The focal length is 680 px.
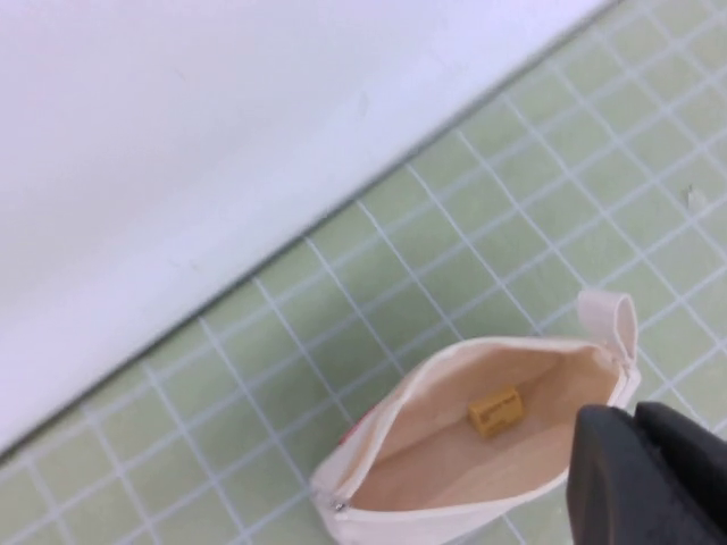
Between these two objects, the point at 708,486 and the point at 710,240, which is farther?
the point at 710,240

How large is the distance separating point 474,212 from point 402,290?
89 millimetres

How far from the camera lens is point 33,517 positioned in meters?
0.481

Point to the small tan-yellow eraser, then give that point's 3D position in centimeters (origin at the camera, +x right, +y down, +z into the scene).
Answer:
(496, 412), at (9.4, 9.0, 47.1)

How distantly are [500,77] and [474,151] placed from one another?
0.075 metres

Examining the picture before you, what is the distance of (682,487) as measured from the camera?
0.086 metres

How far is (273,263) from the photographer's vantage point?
1.785ft

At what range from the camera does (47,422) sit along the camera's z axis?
503 mm

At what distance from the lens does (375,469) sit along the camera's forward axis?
18.27 inches

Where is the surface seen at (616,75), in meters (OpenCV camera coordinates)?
(0.221, -0.178, 0.595)

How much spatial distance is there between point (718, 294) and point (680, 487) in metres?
0.493

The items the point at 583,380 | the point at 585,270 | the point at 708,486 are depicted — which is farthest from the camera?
the point at 585,270

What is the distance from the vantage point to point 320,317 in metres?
0.527

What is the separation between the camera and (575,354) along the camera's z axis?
46.3 cm

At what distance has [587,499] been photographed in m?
0.102

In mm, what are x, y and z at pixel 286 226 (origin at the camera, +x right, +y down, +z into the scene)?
(-56, -43, 534)

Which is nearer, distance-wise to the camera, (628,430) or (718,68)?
(628,430)

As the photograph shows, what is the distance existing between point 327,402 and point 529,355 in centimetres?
14.8
